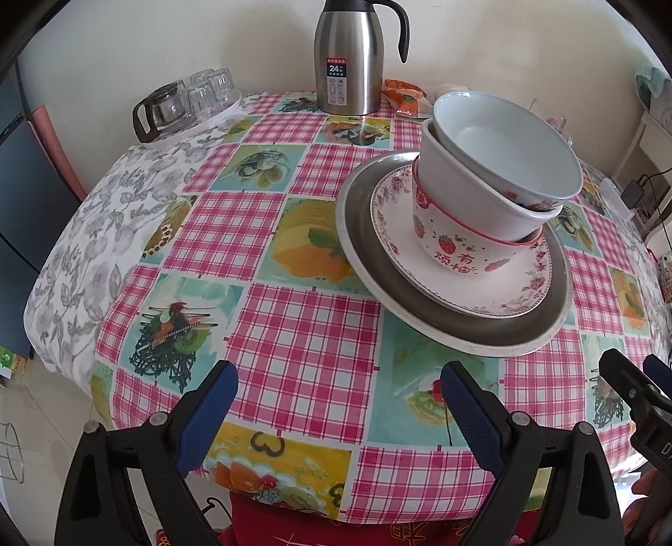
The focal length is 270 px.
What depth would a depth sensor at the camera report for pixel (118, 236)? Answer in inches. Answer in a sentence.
The distance between the lens and pixel (118, 236) is 11.8 inches.
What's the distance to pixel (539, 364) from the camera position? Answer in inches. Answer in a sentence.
Seen from the camera, pixel (539, 364) lies at a depth of 7.6 inches.
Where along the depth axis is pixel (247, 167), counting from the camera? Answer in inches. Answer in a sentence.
The range from the camera to pixel (247, 167) is 13.9 inches.
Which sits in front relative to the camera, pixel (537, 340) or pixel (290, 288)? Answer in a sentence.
Out of pixel (537, 340) and pixel (290, 288), closest to the camera is pixel (537, 340).
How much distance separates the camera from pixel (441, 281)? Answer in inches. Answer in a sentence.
The distance between the lens and pixel (441, 281) is 7.9 inches.
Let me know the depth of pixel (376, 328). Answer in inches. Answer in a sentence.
Looking through the camera, pixel (376, 328) is about 8.7 inches away.
